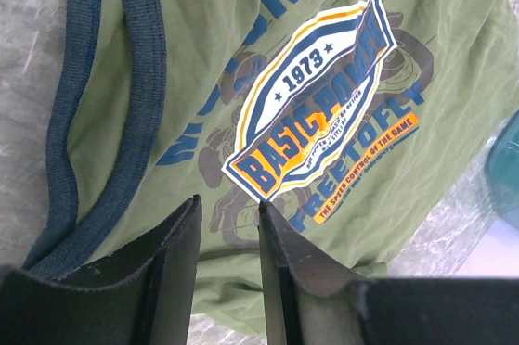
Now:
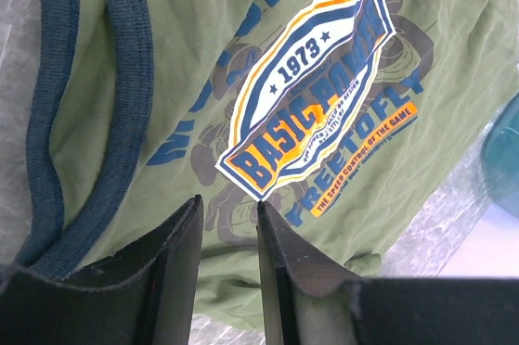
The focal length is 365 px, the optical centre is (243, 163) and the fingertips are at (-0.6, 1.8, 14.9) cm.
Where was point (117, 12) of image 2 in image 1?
[134, 21]
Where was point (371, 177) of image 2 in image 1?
[374, 186]
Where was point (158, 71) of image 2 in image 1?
[170, 76]
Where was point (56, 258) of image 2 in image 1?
[69, 250]
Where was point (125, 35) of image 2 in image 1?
[141, 42]
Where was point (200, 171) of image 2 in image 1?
[207, 173]
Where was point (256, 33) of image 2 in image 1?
[262, 43]
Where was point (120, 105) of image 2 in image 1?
[134, 106]
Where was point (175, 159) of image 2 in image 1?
[184, 160]
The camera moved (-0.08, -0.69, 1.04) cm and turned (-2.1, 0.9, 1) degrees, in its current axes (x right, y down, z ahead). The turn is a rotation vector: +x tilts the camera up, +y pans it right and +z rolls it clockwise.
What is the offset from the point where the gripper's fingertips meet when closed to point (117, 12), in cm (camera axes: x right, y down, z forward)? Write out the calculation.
Same point in image 1: (134, 21)
Lens distortion: small
With the camera's turn undone = (134, 21) rotated by (2.1, -0.9, -1) degrees = (123, 7)
Shift in x = 123 - 117 = 6 px, too small to triangulate
Depth ≈ 15.0 cm
Right of the camera = (x - centre x) × depth / focal length = (117 - 243) × 15.0 / 365 = -5.2 cm
Down from the camera = (y - centre y) × depth / focal length = (12 - 163) × 15.0 / 365 = -6.2 cm
Offset = (right, down, depth) - fingertips = (-5.2, -6.2, 15.0) - (-0.6, 1.8, 14.9) = (-4.6, -8.0, 0.1) cm
If I closed now, would that point be between the fingertips? no
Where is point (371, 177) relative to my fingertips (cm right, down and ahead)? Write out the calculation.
Same point in image 1: (374, 186)
Lens distortion: small
With the camera's turn undone = (374, 186) rotated by (2.1, -0.9, -1) degrees = (368, 170)
Shift in y = 170 - 177 = -7 px, too small to triangulate
Depth ≈ 36.5 cm
Right of the camera = (x - centre x) × depth / focal length = (371 - 243) × 36.5 / 365 = 12.8 cm
Down from the camera = (y - centre y) × depth / focal length = (177 - 163) × 36.5 / 365 = 1.4 cm
Offset = (right, down, depth) - fingertips = (12.8, 1.4, 36.5) - (-0.6, 1.8, 14.9) = (13.4, -0.4, 21.6) cm
If I closed now, would that point be between the fingertips? no
